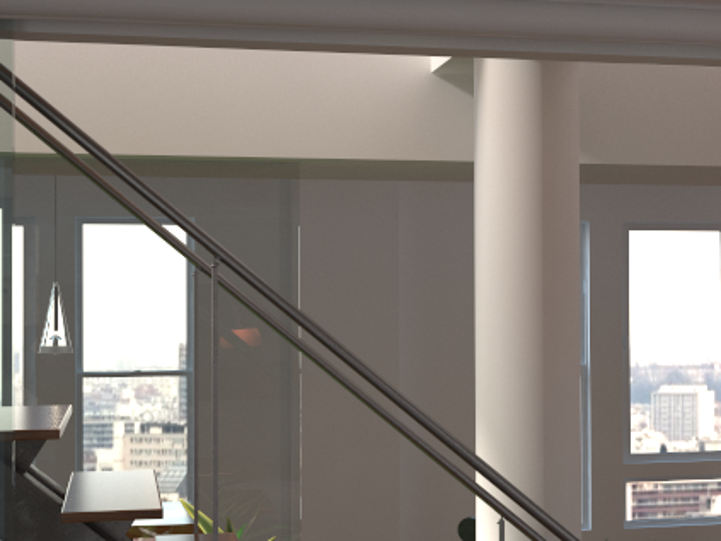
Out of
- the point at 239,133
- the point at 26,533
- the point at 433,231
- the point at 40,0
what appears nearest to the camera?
the point at 40,0

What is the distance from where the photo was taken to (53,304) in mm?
5266

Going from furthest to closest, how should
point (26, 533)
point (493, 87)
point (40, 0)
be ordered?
1. point (493, 87)
2. point (26, 533)
3. point (40, 0)

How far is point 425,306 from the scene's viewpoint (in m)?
10.1

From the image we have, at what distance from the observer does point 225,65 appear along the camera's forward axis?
17.2ft

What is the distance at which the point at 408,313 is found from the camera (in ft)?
33.2

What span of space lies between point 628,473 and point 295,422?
544 cm

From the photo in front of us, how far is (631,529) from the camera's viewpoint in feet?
33.9

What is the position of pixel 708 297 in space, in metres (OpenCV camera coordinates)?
(2.46, 0.19, 10.54)

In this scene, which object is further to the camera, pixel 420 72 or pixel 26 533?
pixel 420 72

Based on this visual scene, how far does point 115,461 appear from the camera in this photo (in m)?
5.29

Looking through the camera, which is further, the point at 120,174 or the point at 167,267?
the point at 167,267

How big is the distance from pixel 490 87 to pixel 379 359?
549 centimetres

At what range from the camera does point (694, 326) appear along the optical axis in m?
10.5

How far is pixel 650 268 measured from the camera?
10477 millimetres

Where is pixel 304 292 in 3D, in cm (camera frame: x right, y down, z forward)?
(-36, 14, 990)

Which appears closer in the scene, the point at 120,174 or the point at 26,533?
the point at 120,174

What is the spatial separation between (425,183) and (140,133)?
5.13 metres

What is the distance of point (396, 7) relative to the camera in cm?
284

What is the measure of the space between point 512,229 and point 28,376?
1.79 m

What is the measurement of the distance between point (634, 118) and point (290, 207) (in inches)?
50.6

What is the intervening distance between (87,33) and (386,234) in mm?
7103

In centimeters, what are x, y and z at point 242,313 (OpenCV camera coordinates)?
(-41, 15, 537)
